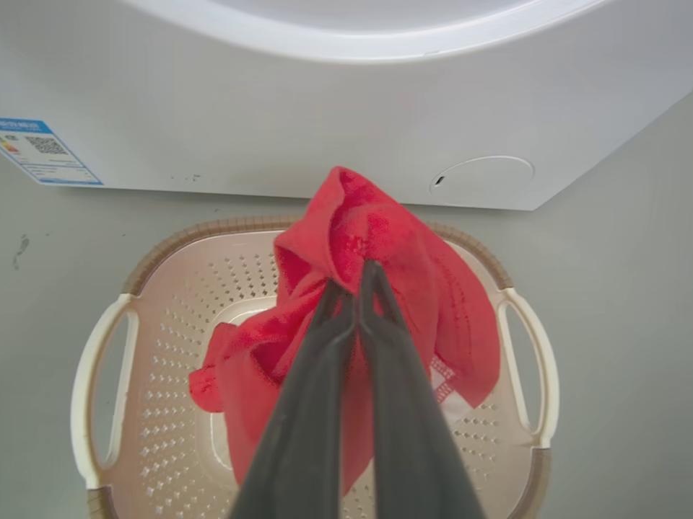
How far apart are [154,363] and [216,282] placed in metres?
0.084

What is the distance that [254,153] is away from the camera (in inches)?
13.83

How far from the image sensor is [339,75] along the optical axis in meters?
0.259

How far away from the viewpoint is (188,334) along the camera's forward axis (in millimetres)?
339

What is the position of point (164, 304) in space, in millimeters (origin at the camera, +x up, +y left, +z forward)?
(-36, 145, 292)

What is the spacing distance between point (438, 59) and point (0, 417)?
1.698ft

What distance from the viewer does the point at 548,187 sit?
0.402 meters

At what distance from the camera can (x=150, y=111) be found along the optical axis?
298mm

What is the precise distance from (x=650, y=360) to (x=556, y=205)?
0.792ft

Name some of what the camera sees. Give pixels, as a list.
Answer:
- basket (101, 360)

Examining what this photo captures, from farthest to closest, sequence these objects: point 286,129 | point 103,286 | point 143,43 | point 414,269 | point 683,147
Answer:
point 683,147 → point 103,286 → point 286,129 → point 143,43 → point 414,269

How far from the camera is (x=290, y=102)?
286 mm

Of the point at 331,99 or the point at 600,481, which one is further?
the point at 600,481

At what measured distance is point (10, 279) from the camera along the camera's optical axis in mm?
402

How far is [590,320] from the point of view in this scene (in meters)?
0.455

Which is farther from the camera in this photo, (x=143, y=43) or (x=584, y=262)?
(x=584, y=262)

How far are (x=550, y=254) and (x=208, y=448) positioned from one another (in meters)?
0.470

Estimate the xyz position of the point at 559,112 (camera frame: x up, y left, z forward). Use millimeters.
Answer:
(125, -181, 288)
